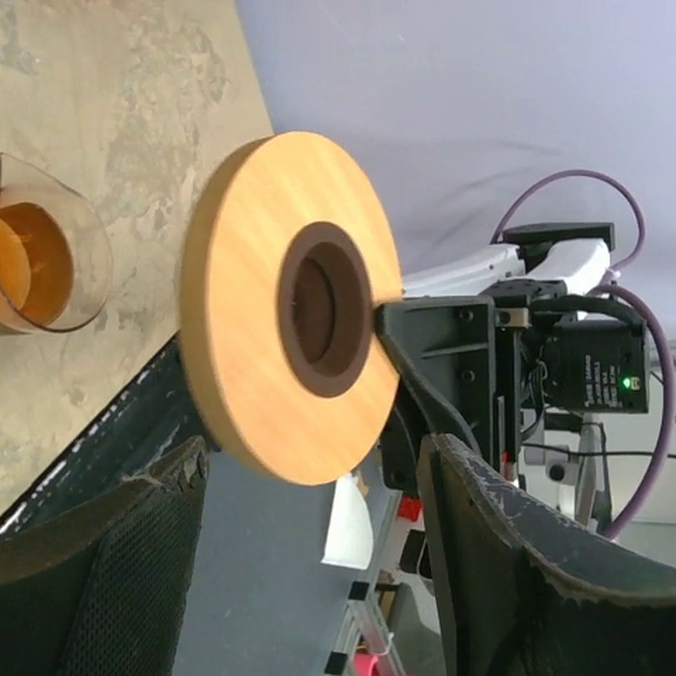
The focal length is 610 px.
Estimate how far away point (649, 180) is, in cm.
72.7
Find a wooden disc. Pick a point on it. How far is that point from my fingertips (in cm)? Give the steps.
Where the fingertips would meet: pixel (325, 446), depth ≈ 14.8 cm
Wooden disc: pixel (292, 271), depth ≈ 19.1 cm
Forward = object depth − fingertip depth = 19.1 − 14.8 = 4.3 cm
Right of the fingertips ≈ -1.3 cm
Down from the fingertips ≈ -4.8 cm
Straight-line distance = √(forward² + right² + down²) = √(4.3² + (-1.3)² + (-4.8)²) = 6.6 cm
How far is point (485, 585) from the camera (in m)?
0.093
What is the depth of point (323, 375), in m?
0.209
